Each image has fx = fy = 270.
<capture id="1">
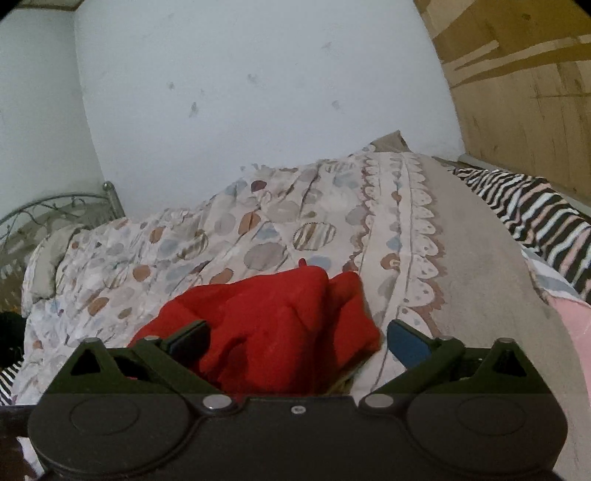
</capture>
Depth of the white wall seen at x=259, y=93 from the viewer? 1313 mm
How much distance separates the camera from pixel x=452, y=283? 245 mm
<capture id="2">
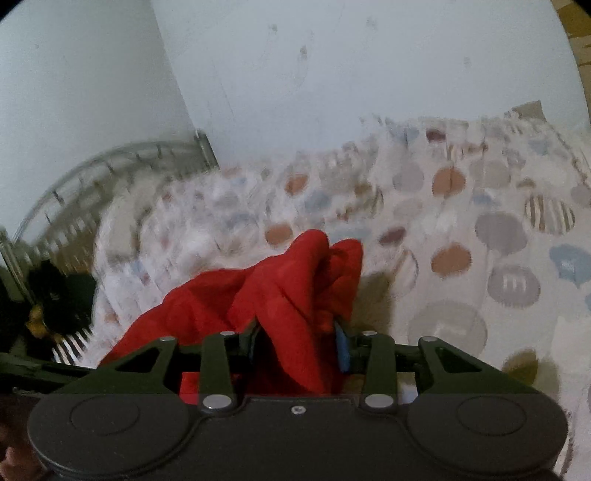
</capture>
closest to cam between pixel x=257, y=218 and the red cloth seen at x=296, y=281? the red cloth seen at x=296, y=281
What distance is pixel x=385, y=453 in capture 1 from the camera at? 39 mm
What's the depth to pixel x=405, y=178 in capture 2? 435 mm
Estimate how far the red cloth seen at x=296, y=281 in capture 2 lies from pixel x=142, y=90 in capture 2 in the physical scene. 1974 mm
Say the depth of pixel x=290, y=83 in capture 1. 1263 mm
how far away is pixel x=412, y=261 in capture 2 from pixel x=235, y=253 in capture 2 314 mm
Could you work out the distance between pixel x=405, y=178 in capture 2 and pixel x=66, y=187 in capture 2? 1550 mm
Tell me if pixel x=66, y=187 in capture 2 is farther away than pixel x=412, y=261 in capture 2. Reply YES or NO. YES
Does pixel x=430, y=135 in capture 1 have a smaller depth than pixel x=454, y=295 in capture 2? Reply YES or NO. NO
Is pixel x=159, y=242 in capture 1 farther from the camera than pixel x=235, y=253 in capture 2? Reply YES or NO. YES
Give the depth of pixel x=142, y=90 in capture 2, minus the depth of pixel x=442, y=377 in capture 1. 1329 mm
